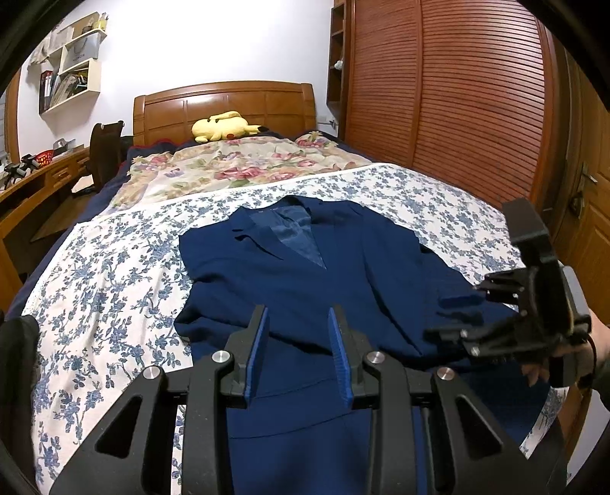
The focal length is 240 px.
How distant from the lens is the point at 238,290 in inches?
12.10

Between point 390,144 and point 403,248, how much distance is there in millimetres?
1018

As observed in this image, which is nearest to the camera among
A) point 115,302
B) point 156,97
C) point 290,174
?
point 115,302

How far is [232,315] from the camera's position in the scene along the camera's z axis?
27.6cm

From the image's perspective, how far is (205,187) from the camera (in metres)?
0.719

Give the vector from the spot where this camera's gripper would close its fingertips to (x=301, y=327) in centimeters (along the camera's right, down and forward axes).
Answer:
(0.4, 5.0, 14.8)

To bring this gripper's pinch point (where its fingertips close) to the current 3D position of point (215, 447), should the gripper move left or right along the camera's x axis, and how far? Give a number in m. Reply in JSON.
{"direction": "left", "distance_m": 0.020}

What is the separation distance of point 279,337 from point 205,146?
138.9 centimetres

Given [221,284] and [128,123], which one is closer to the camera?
[221,284]

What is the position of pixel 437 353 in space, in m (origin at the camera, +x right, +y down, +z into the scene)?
(0.165, 0.113, 0.228)

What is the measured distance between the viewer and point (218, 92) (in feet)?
4.426

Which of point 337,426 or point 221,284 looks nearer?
point 337,426

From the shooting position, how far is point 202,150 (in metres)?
1.230

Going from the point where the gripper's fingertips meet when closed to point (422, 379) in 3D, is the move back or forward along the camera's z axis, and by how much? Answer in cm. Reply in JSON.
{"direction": "back", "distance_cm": 6.2}

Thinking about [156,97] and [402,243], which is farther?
[156,97]

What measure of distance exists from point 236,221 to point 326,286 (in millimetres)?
273

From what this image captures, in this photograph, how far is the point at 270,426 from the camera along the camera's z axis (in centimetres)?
17.7

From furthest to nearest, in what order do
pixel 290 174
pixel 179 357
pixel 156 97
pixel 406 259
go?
1. pixel 156 97
2. pixel 290 174
3. pixel 406 259
4. pixel 179 357

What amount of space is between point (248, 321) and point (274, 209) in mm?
340

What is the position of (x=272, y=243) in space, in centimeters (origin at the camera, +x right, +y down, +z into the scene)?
(-5.0, -2.8, 44.2)

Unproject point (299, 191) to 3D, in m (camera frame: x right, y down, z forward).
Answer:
(0.002, -0.198, 0.688)

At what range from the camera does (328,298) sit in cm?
32.9

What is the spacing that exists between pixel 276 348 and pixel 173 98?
1832 mm

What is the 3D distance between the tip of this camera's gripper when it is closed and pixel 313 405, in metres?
0.125

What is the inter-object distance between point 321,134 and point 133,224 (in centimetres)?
144.3

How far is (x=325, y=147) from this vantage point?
1407 mm

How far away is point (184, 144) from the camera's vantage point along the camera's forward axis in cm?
128.5
